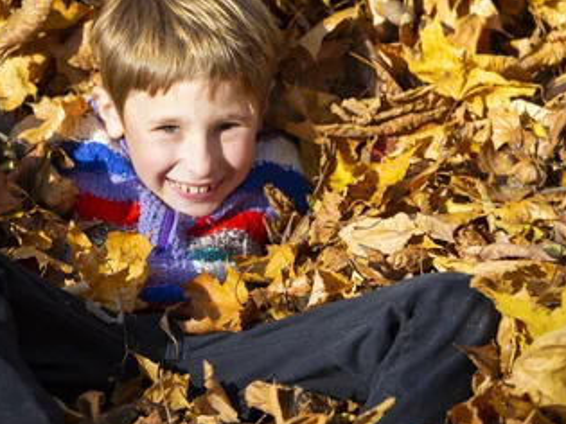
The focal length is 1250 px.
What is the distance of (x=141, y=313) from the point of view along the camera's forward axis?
2995 mm

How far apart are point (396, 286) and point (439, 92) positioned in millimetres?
957

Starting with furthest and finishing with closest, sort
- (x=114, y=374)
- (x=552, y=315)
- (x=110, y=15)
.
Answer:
1. (x=110, y=15)
2. (x=114, y=374)
3. (x=552, y=315)

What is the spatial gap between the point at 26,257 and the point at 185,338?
1.45 ft

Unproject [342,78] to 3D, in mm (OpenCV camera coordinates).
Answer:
(169, -381, 3555)

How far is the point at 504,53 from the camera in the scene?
11.8ft

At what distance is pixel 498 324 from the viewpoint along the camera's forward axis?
95.3 inches

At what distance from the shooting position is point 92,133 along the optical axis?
3288 mm

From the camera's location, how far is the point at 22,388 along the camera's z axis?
233 cm

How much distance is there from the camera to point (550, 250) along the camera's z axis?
264 centimetres

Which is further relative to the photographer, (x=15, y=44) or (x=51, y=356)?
(x=15, y=44)

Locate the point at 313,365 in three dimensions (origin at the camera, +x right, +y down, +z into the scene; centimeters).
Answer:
(6, 32, 257)

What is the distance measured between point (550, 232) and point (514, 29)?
1.09 m

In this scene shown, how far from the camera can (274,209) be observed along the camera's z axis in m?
3.20

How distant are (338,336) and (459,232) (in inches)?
17.5

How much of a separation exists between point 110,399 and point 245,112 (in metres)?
0.78

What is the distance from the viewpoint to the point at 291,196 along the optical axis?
10.7 feet

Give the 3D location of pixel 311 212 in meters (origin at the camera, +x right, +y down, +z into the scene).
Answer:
(0.07, 0.00, 3.22)

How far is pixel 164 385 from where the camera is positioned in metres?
2.61

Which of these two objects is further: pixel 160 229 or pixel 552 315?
pixel 160 229

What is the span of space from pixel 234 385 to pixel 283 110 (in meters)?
1.00

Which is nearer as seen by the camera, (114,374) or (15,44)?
(114,374)

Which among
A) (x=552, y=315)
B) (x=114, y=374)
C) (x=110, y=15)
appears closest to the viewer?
(x=552, y=315)
